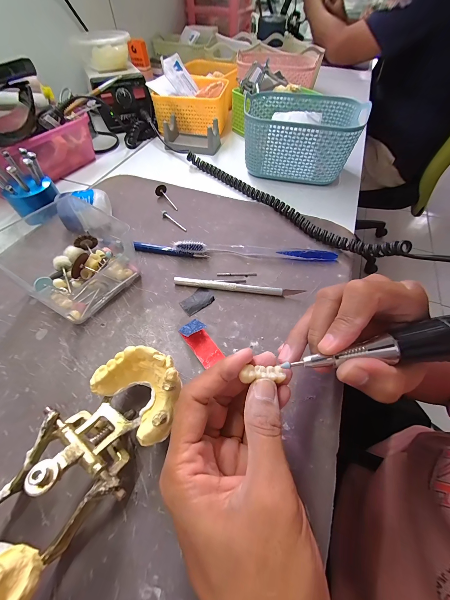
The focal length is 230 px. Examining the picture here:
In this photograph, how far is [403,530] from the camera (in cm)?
25.1

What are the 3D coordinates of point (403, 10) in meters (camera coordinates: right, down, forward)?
(0.507, -0.823, 0.649)

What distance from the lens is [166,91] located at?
45.5 cm

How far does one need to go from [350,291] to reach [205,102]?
456 millimetres

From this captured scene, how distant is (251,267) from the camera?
0.266 metres

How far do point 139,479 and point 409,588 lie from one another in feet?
0.910

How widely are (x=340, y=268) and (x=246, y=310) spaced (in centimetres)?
12.7

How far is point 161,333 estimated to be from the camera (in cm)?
21.7

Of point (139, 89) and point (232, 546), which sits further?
point (139, 89)

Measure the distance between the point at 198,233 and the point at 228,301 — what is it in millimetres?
114

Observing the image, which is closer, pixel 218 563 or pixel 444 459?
pixel 218 563

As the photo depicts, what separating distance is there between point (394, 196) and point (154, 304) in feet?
3.950

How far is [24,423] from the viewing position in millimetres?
174

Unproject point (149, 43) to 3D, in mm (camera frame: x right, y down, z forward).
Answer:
(-206, -699, 621)

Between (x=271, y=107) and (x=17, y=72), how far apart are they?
0.347 m

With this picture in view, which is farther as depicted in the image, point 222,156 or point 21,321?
point 222,156

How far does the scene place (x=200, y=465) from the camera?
11.8 centimetres

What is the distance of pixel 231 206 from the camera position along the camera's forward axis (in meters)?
0.330

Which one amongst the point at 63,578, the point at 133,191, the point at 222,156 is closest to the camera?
the point at 63,578

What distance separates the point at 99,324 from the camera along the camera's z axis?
22.1 centimetres

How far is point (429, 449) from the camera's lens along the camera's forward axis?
28.5cm

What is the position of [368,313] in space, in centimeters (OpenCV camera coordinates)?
(8.2, 0.8, 13.0)

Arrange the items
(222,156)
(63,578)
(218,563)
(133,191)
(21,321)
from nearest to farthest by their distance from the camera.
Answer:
(218,563), (63,578), (21,321), (133,191), (222,156)
